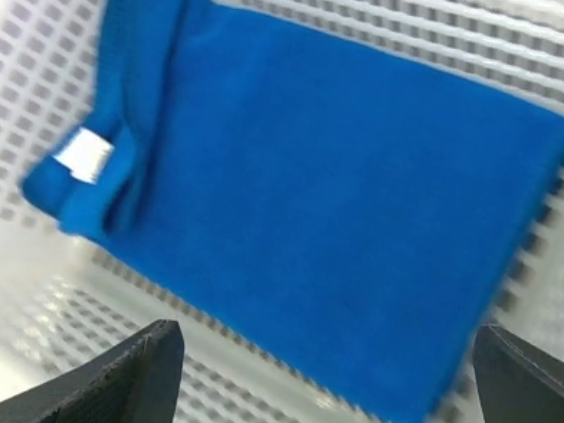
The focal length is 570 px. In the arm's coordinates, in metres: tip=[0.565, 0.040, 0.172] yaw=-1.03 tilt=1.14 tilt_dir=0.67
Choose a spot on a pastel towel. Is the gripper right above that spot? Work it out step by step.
Pastel towel: at (334, 194)
Going straight down, the gripper lands at: (406, 375)
Error right in the picture ≈ -0.034 m
Error up in the picture ≈ 0.094 m
Picture right, in the arm's axes = (cos(yaw), sin(yaw)) = (cos(-1.03), sin(-1.03)) = (0.515, -0.857)
Picture up, in the arm's axes = (-sin(yaw), cos(yaw)) = (0.857, 0.515)
Move = error right · picture right + error up · picture up = -0.034 · (0.515, -0.857) + 0.094 · (0.857, 0.515) = (0.063, 0.078) m
New position = tip + move = (0.565, 0.040) + (0.063, 0.078) = (0.628, 0.118) m
Distance to move = √(0.063² + 0.078²) = 0.100 m
Lined up (within 0.02 m)? 0.100 ≥ 0.02, so no
